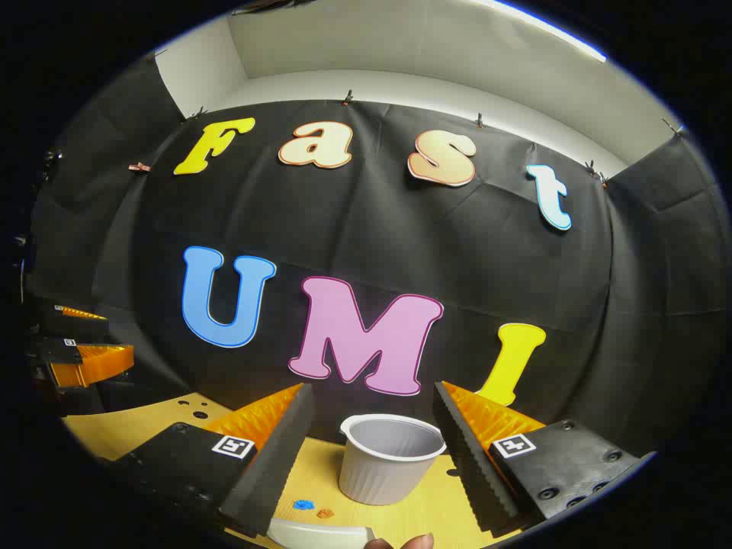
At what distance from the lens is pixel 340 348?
0.604 meters

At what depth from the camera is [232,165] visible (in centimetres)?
70.9

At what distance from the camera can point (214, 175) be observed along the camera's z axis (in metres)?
0.711

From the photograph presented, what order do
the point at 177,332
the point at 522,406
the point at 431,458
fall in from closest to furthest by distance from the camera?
the point at 431,458
the point at 522,406
the point at 177,332

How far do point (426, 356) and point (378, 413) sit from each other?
0.240 meters

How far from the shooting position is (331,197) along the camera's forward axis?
0.658 meters

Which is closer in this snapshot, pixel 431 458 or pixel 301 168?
pixel 431 458

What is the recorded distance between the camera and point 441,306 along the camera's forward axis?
1.946ft

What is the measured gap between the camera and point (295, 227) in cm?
65.6

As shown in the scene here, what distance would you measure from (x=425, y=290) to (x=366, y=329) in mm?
187

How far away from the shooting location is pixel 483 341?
1.890 feet

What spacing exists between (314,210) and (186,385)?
2.823 feet

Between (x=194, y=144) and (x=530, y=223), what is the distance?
139.4cm

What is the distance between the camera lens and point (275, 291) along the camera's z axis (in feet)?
2.096

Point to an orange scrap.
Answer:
(325, 513)

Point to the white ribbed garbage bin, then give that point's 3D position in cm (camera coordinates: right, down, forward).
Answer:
(391, 457), at (4.1, 36.1, 31.1)

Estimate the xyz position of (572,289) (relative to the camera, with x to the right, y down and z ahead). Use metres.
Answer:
(0.647, 0.048, 0.565)

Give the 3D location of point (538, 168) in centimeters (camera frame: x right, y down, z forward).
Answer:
(61.4, -44.1, 63.5)
